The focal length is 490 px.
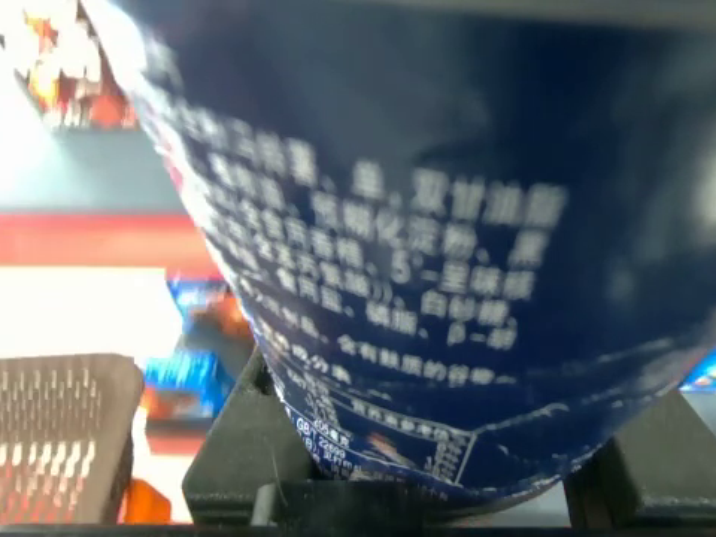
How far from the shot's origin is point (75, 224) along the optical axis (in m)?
0.33

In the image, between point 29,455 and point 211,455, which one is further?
point 29,455

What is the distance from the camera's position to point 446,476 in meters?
0.07

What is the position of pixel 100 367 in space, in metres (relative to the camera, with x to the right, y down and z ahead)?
(-0.159, 0.061, 0.316)

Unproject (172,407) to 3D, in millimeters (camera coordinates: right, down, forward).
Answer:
(-232, 175, 635)

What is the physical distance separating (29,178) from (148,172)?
0.08 meters

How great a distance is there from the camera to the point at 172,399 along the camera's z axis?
0.62 m

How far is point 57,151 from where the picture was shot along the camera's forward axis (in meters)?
0.39

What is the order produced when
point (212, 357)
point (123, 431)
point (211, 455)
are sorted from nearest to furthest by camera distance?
point (211, 455)
point (123, 431)
point (212, 357)

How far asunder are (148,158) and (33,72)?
0.10 metres

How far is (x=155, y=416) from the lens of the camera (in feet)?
2.14

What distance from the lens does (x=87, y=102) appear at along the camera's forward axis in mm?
384

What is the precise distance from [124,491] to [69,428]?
0.07 metres

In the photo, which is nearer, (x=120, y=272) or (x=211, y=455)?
(x=211, y=455)

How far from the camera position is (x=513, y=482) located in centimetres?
6.8

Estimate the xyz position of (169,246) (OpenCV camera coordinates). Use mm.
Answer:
(-120, -14, 325)

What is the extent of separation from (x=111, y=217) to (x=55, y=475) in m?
0.18

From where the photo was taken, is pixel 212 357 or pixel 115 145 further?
pixel 212 357

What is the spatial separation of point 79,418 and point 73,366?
1.71 inches

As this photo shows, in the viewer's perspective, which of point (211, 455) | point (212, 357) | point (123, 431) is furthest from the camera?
point (212, 357)

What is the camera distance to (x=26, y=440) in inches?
13.87

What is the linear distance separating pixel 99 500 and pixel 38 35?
0.985 feet

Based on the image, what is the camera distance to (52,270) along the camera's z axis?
34.8 cm
